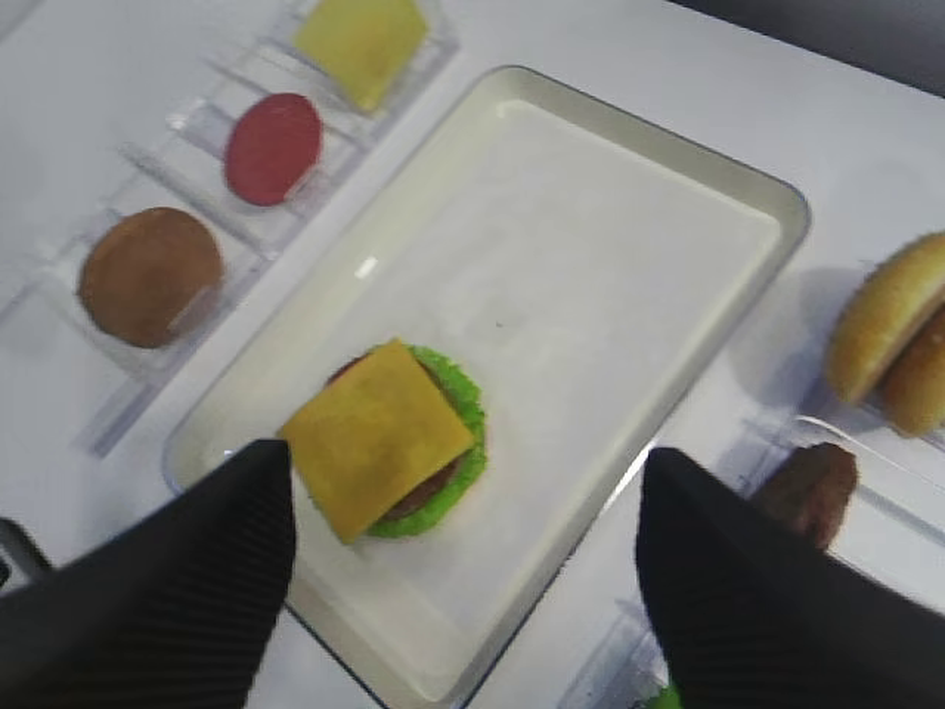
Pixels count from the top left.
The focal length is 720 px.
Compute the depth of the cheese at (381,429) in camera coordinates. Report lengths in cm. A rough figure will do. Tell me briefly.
Depth: 41 centimeters.

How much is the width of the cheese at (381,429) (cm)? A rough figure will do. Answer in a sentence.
I'd estimate 9 centimeters.

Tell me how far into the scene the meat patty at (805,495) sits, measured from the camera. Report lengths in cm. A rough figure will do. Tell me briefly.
31 centimeters.

